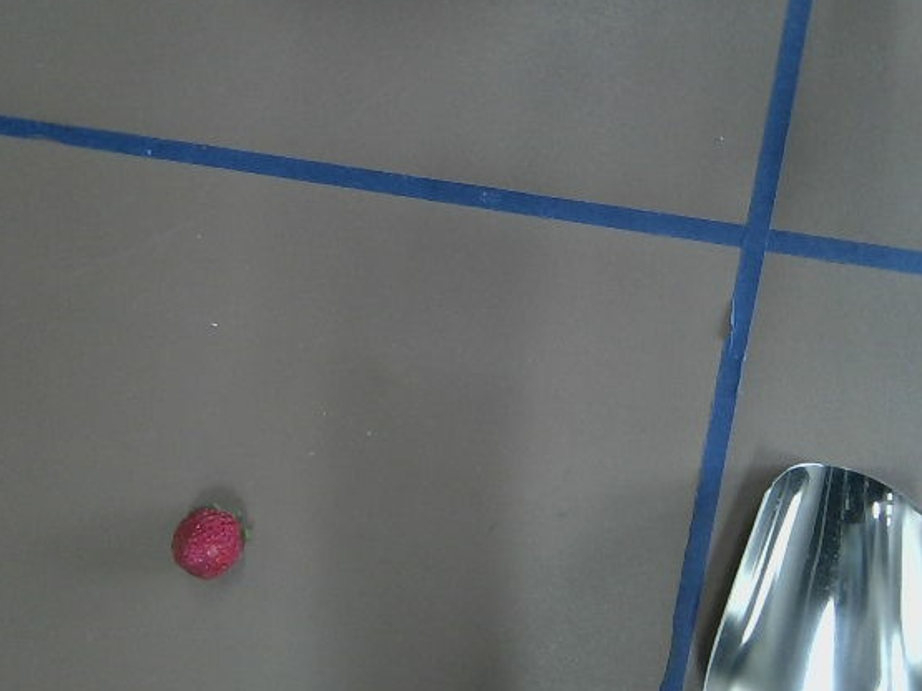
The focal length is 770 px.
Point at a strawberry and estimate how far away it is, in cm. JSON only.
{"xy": [211, 535], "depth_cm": 34.9}
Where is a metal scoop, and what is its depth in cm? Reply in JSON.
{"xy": [828, 668], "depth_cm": 32.3}
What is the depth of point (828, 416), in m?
0.34
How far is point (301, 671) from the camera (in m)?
0.37
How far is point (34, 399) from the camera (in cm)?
38.0
